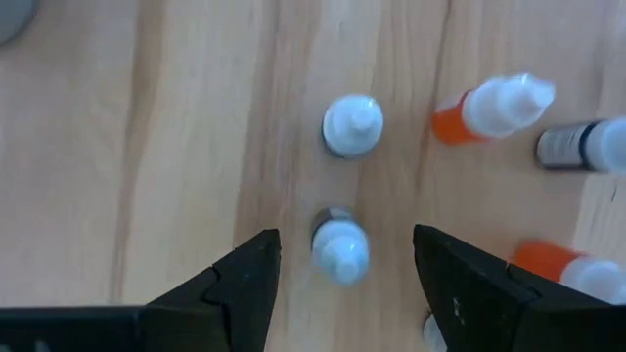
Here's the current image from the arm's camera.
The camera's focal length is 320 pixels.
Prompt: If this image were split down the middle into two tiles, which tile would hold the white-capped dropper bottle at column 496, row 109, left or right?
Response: right

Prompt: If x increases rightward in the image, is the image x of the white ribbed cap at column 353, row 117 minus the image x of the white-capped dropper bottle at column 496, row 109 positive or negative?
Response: negative

